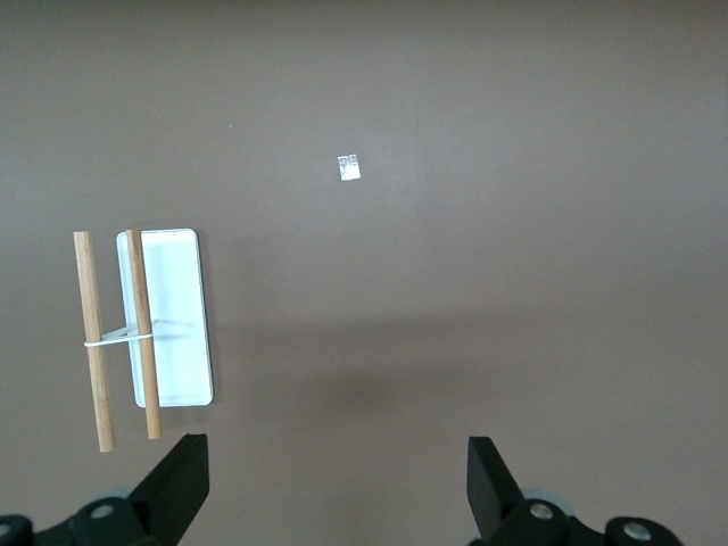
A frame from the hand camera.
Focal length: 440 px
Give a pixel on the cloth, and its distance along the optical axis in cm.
I can't see the cloth here.

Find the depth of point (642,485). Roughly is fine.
61 cm

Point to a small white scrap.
(349,167)

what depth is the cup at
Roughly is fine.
I can't tell, because I don't see any cup.

